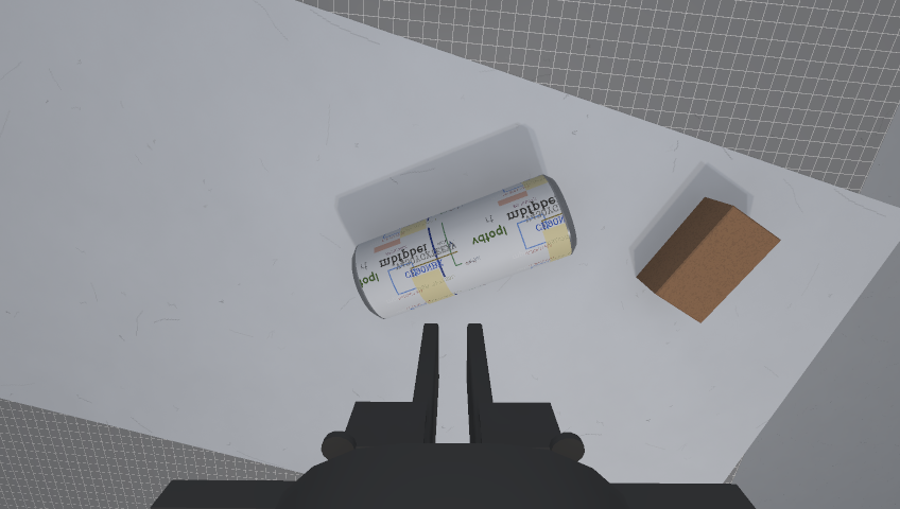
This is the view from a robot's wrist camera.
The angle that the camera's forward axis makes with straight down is 19 deg.
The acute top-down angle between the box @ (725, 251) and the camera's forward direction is 29 deg.
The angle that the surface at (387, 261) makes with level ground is 35 deg.
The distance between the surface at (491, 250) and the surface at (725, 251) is 6 inches.
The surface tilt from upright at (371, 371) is 90 deg.
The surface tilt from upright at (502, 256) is 80 deg.
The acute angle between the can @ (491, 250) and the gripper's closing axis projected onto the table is 21 deg.
